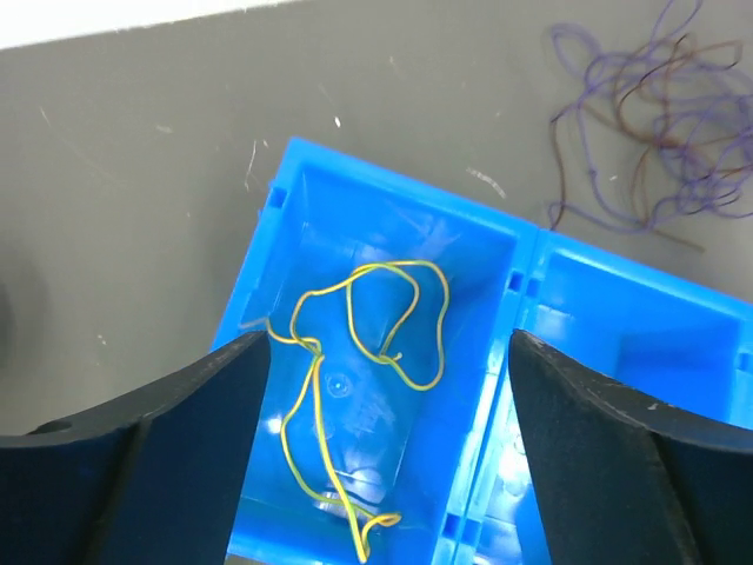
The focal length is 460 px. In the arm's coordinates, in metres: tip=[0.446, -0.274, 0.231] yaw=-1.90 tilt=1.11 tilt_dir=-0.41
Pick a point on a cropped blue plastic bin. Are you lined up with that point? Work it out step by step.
Cropped blue plastic bin: pixel (338, 212)
Going straight down, the gripper lands at: (342, 369)
Error right in the image ≈ -0.010 m
Error up in the image ≈ 0.102 m
Image right, in the arm's axes = (cos(yaw), sin(yaw)) = (cos(-1.90), sin(-1.90)) = (-0.323, -0.946)
Image up, in the arm's axes = (-sin(yaw), cos(yaw)) = (0.946, -0.323)
Move = error right × image right + error up × image up = -0.010 × (-0.323, -0.946) + 0.102 × (0.946, -0.323) = (0.100, -0.023) m
Goal = tip + move = (0.446, -0.274) + (0.100, -0.023) = (0.546, -0.297) m
Distance to move = √(0.100² + (-0.023)²) = 0.103 m
Lined up (within 0.02 m)? 0.103 ≥ 0.02, so no
